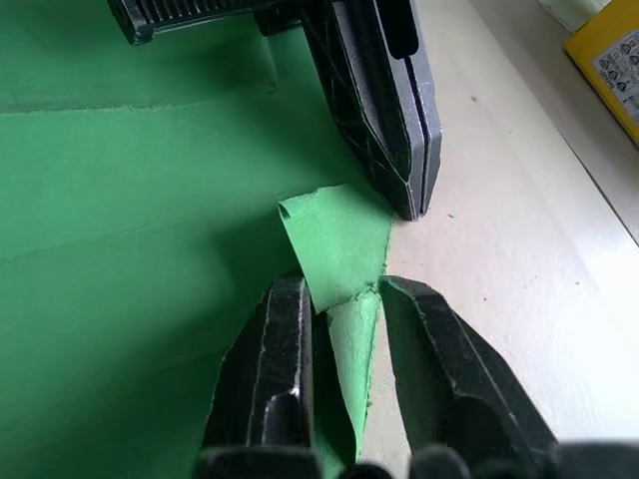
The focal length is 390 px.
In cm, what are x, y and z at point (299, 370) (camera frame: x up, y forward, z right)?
(-2.2, 6.4, -0.4)

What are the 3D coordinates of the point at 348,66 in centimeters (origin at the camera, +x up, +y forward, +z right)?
(4.6, 10.6, 0.8)

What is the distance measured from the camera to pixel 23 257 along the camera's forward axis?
0.283 feet

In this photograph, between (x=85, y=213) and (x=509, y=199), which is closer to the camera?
(x=85, y=213)

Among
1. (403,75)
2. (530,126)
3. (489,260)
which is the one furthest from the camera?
(530,126)

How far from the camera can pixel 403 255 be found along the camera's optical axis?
0.125 meters

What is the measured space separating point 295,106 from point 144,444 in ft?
0.356

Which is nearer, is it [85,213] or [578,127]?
[85,213]

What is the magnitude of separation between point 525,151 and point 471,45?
0.067m

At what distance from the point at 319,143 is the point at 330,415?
8.5 cm

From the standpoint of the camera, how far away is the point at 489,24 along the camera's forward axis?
0.226 m

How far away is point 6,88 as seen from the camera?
99 mm

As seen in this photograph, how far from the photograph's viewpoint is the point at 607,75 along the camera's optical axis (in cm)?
23.0

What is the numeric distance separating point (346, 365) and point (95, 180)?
80 mm

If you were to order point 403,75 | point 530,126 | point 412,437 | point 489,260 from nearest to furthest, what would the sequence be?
1. point 412,437
2. point 403,75
3. point 489,260
4. point 530,126

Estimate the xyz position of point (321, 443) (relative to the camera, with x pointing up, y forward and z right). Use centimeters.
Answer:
(-4.8, 9.0, 0.0)

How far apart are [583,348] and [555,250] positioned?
0.039m

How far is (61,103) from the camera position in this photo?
0.340 feet

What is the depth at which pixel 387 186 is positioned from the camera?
0.126 meters

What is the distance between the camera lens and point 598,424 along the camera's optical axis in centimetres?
12.9

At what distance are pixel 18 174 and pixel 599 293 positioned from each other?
202mm

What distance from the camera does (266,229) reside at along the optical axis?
11.2 cm

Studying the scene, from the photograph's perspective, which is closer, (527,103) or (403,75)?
(403,75)
